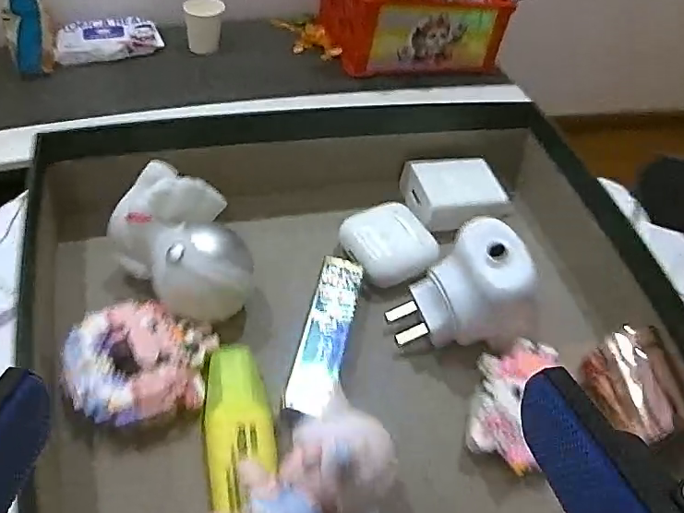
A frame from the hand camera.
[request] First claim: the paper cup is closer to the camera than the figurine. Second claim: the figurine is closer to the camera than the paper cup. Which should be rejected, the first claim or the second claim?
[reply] the first claim
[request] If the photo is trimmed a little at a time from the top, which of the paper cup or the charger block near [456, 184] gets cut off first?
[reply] the paper cup
